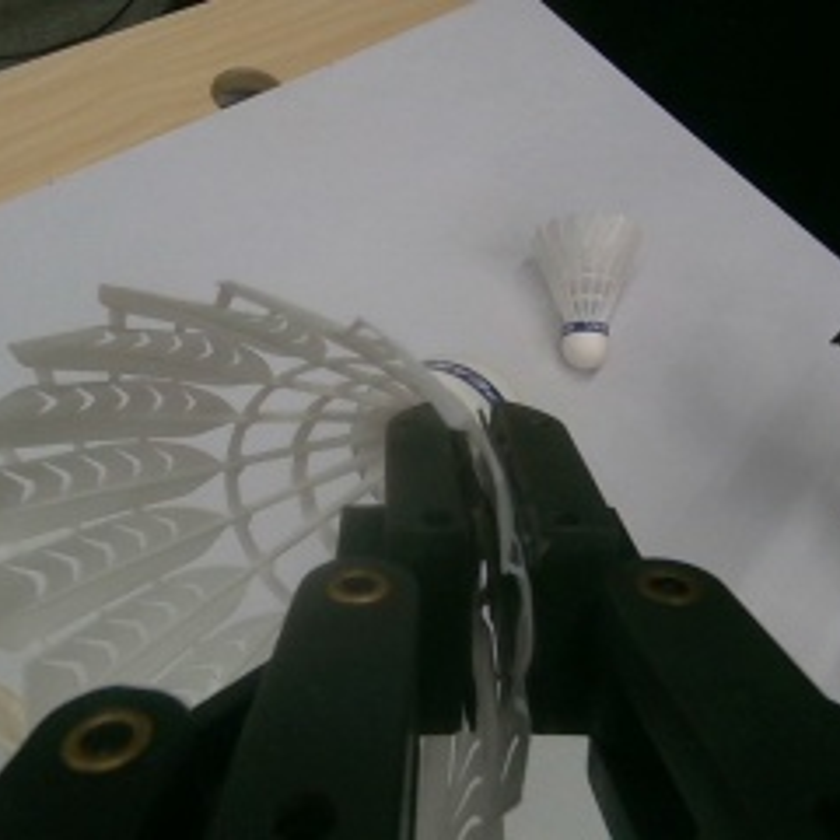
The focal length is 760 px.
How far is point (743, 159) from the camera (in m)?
0.623
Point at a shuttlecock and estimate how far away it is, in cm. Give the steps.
Pixel: (589, 243)
Edge pixels: (539, 271), (618, 297)
Size in the image = sqrt((618 - 539)^2 + (297 - 271)^2) = 83 px
Real size ≈ 4.7 cm
Depth = focal length * real size / size in the image = 760 * 4.7 / 83 = 43.0 cm
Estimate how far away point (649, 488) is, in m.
0.409
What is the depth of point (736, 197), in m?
0.536
